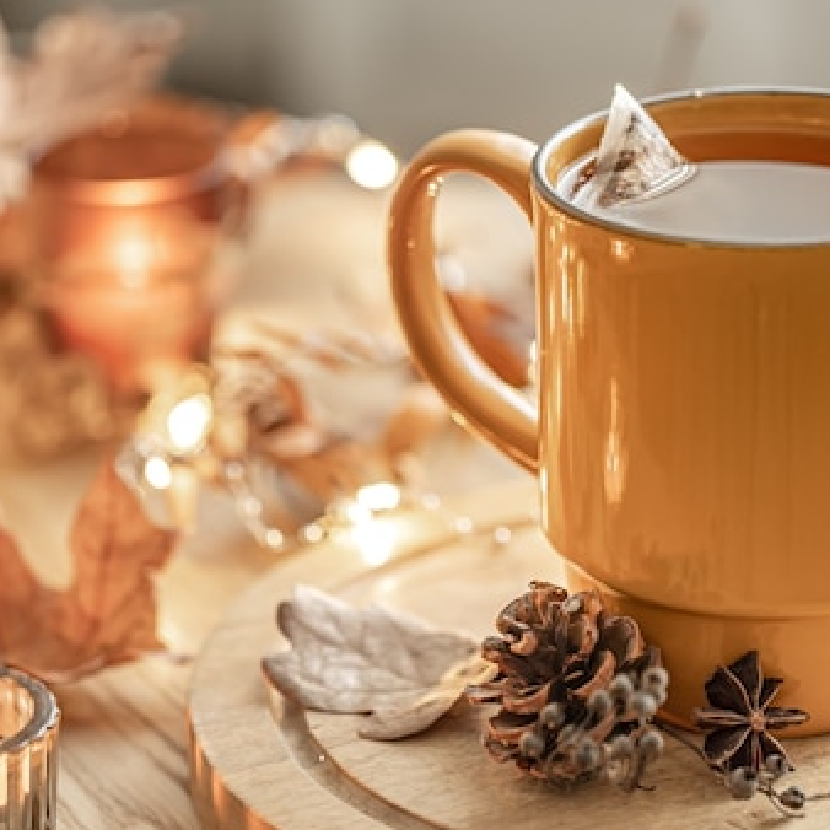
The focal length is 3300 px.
lens-to-tea bag distance (millimeters)	641
the orange ceramic mug distance from lens (millimeters)	608
the orange ceramic mug at x=747, y=381 ↔ the tea bag at x=629, y=158 distance (millimeters)	59
